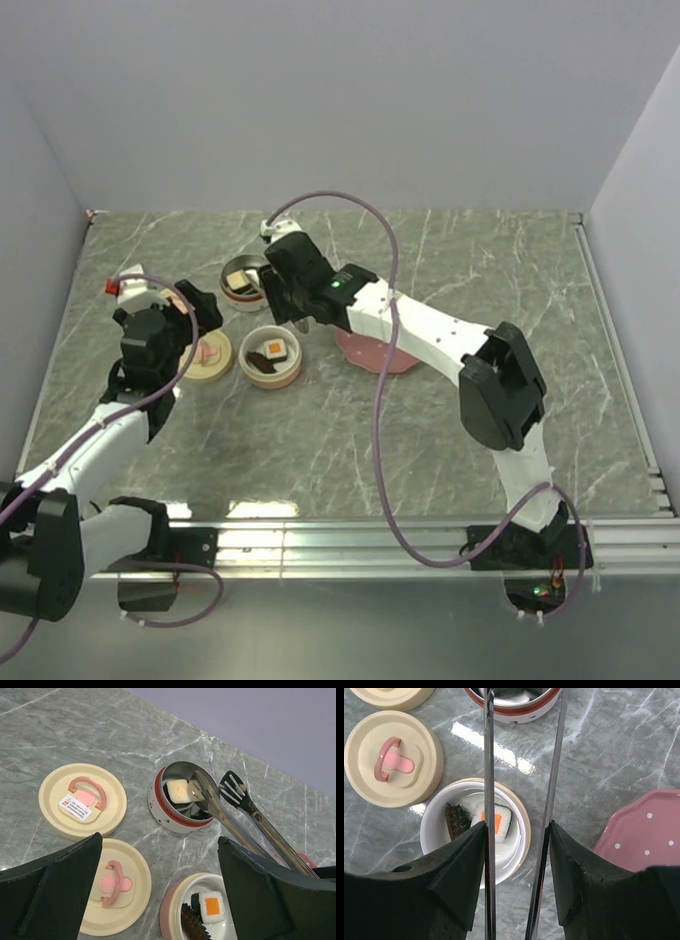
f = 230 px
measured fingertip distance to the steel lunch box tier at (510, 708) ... 5 inches.
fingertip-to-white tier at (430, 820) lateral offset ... Left: 4 inches.
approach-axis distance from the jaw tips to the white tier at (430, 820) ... 2 inches.
